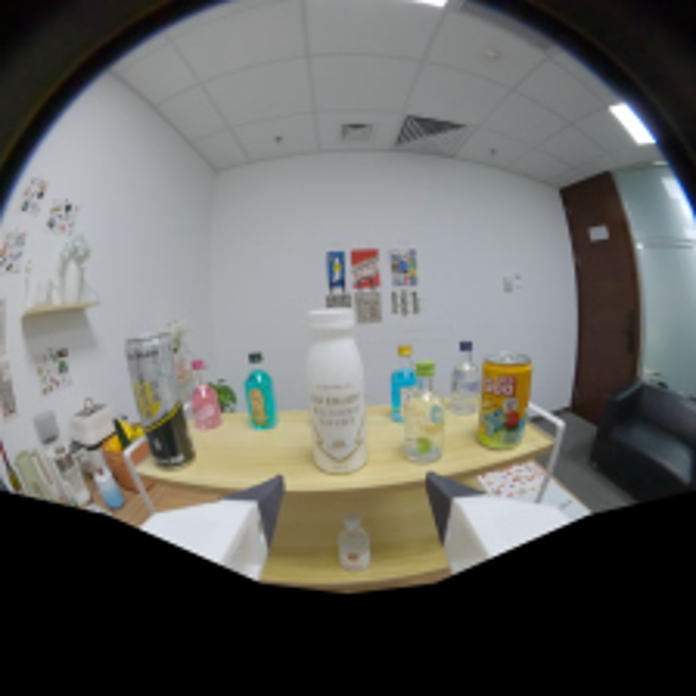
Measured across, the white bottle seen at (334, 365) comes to 45 millimeters.
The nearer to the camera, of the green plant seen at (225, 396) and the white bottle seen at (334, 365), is the white bottle.
